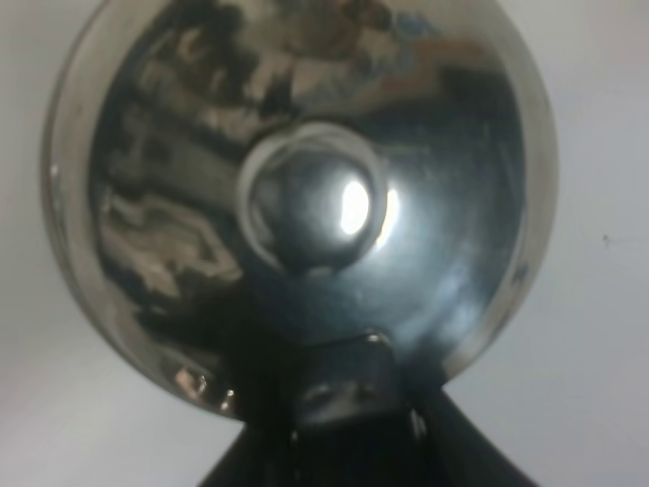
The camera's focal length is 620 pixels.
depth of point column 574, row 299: 286 mm
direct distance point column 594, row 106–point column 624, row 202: 44 mm
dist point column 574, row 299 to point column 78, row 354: 212 mm
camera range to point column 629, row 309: 275 mm
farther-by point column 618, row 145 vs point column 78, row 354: 46 mm
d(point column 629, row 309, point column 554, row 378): 47 mm
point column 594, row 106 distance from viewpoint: 274 mm
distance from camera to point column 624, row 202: 272 mm
